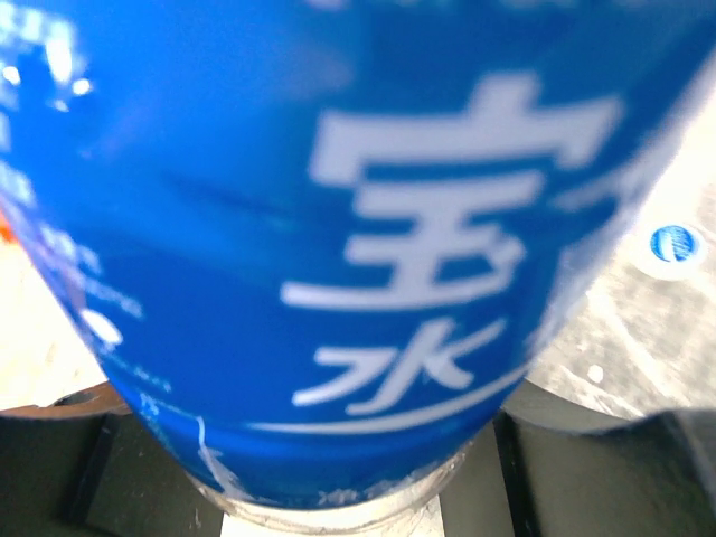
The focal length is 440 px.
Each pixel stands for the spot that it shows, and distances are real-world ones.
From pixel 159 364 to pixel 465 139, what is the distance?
43mm

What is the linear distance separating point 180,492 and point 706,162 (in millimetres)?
328

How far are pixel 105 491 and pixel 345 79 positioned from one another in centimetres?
6.4

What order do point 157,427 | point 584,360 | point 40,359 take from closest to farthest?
1. point 157,427
2. point 584,360
3. point 40,359

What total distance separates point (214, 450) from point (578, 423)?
5.3 cm

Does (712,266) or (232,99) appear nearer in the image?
(232,99)

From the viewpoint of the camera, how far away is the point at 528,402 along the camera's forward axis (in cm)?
7.7

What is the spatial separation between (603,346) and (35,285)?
438 mm

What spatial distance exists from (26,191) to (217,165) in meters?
0.022

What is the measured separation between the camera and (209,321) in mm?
47

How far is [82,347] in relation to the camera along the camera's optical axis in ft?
1.094

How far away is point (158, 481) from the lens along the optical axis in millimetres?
77

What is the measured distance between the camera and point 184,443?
6.3cm

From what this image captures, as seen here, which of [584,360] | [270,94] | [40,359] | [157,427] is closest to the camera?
[270,94]

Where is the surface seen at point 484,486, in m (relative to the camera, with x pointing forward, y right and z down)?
(0.079, 0.023, 0.039)

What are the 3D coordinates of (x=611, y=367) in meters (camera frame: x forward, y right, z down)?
(0.232, 0.136, 0.051)

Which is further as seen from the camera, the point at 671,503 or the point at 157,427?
the point at 157,427

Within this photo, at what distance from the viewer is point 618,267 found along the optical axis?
254 mm

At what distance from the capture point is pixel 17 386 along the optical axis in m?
0.334

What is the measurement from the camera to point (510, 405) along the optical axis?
0.075 meters

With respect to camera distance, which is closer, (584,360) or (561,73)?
(561,73)

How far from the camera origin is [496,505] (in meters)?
0.075

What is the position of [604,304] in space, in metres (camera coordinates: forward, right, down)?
(0.247, 0.141, 0.019)
